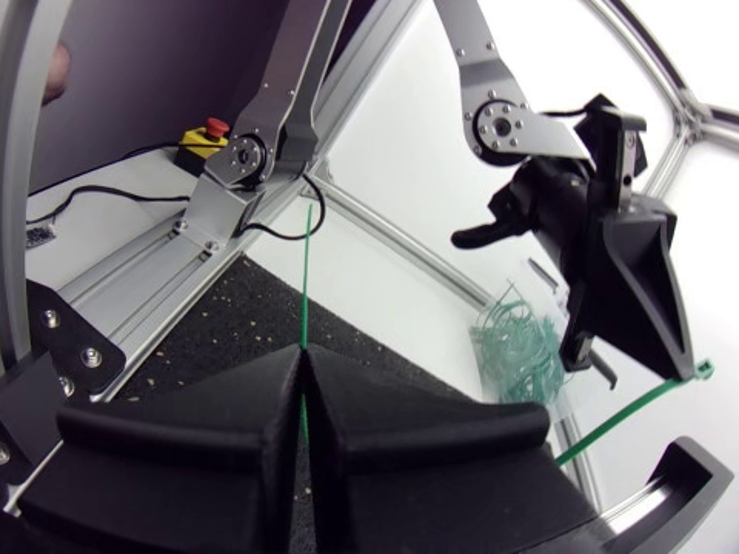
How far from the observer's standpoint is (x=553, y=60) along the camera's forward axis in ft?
1.875

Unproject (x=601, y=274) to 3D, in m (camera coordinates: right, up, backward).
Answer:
(0.119, -0.001, -0.149)

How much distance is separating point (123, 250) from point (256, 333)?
145 mm

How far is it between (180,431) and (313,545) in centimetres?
22.9

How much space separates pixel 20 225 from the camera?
0.066 meters

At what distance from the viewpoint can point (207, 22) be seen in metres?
1.401

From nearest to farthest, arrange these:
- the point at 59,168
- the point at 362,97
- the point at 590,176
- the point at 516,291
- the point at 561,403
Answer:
the point at 590,176, the point at 561,403, the point at 516,291, the point at 362,97, the point at 59,168

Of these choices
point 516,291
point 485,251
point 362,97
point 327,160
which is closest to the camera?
point 516,291

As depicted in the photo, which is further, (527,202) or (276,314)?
(276,314)

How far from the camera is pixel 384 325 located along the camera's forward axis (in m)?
0.492

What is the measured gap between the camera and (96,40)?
31.57 inches

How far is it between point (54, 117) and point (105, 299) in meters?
1.372

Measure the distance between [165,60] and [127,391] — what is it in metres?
1.851

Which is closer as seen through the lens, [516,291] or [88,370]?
[88,370]

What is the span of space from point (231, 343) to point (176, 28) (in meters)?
1.776

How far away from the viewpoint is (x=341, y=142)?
0.690m

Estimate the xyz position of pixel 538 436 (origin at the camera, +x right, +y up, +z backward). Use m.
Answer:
(0.026, -0.023, -0.043)

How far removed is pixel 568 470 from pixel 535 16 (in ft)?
2.923

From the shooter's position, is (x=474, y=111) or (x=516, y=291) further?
(x=516, y=291)

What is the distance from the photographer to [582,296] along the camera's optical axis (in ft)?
0.545

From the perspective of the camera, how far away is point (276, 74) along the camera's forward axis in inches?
10.54

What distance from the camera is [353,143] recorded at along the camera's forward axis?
69.1 centimetres

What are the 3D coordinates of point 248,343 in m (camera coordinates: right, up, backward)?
(-0.107, -0.061, -0.298)
